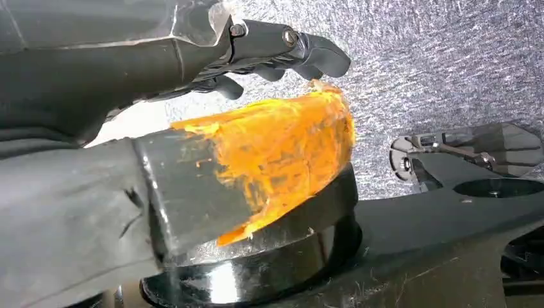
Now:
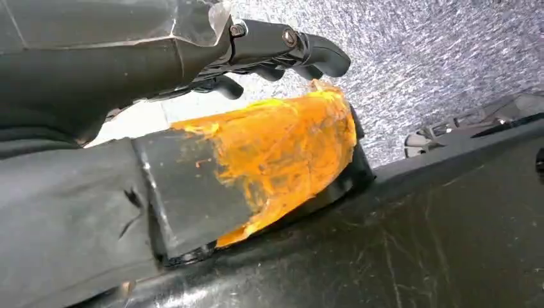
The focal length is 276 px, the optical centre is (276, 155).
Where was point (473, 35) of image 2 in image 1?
[483, 55]
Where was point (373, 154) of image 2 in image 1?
[359, 148]
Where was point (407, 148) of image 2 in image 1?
[392, 150]
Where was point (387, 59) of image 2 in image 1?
[393, 58]
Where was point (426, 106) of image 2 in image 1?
[420, 114]
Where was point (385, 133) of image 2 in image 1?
[375, 131]
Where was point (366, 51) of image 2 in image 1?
[375, 44]
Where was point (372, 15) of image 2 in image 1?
[389, 8]
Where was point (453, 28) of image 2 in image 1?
[465, 42]
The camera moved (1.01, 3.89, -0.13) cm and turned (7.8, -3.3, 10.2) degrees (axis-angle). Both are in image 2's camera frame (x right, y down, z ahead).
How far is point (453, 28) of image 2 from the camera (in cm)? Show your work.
Same point in image 1: (465, 42)
Lens distortion: small
With the camera's turn undone = (465, 42) rotated by (-7.8, 3.3, -10.2) degrees = (458, 48)
Parallax in y = 48 - 28 = 20 px
Pixels from centre = 48 - 155 = -107 px
Depth = (focal length * move down - pixels from centre * move ahead) / parallax = (276 * 3.89 - (-107) * (-0.13)) / 20 = (1073.64 - 13.91) / 20 = 1059.73 / 20 = 53.0 cm
